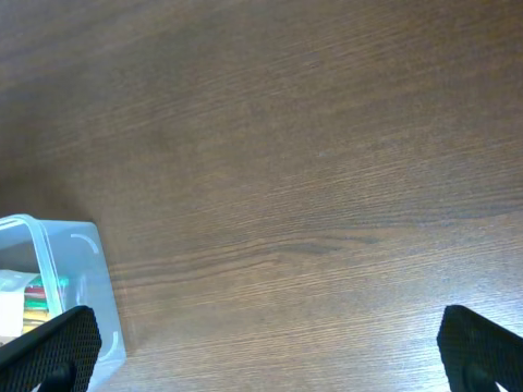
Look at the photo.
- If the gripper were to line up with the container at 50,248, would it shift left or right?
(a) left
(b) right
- a
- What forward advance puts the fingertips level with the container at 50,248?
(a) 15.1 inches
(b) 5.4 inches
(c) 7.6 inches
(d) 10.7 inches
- c
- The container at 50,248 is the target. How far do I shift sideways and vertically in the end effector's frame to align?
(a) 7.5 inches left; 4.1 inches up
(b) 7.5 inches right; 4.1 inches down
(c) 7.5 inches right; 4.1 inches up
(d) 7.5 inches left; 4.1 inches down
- d
